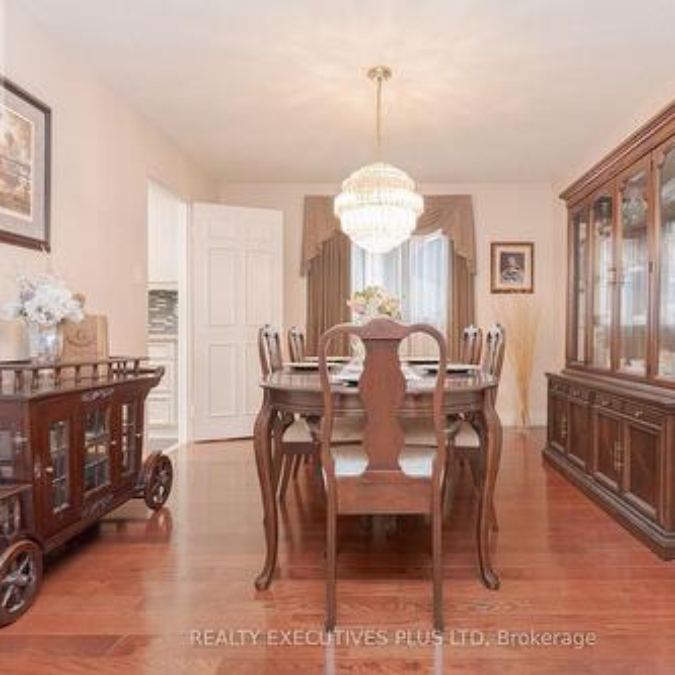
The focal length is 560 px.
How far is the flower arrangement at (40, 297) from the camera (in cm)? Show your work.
Edge pixels: (6, 307), (84, 314)
Actual size ≈ 34.1 cm
Size in the image = √((84 − 6)² + (314 − 307)²) = 78 px
Depth = focal length × actual size ÷ size in the image = 560 × 34.1 ÷ 78 = 244.8 cm
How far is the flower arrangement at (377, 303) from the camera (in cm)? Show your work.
Edge pixels: (346, 303), (399, 300)
Actual size ≈ 32.3 cm
Size in the image = √((399 − 346)² + (303 − 300)²) = 53 px
Depth = focal length × actual size ÷ size in the image = 560 × 32.3 ÷ 53 = 341.3 cm
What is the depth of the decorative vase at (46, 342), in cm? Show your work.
Edge pixels: (44, 325), (44, 362)
Actual size ≈ 16.4 cm
Size in the image = 362 − 325 = 37 px
Depth = focal length × actual size ÷ size in the image = 560 × 16.4 ÷ 37 = 248.2 cm
